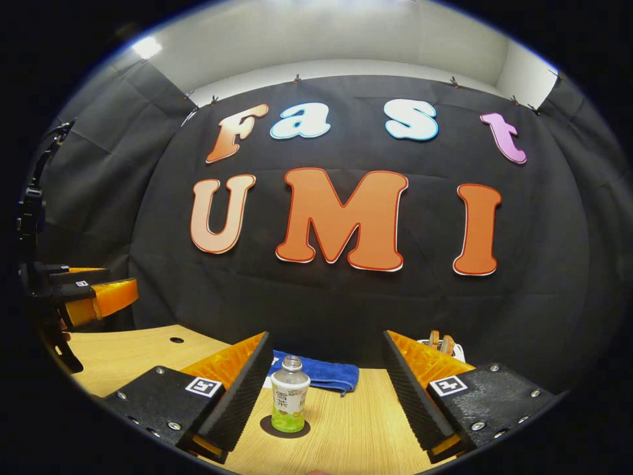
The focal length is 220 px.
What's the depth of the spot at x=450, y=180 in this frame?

0.458 metres

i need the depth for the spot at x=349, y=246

0.502 metres

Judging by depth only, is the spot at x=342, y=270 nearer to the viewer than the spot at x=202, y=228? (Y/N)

Y

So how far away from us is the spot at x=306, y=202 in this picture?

0.543 metres

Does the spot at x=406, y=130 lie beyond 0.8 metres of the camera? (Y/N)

N

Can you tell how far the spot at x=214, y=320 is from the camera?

0.580 metres

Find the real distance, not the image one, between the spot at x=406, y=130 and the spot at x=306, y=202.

0.389 metres

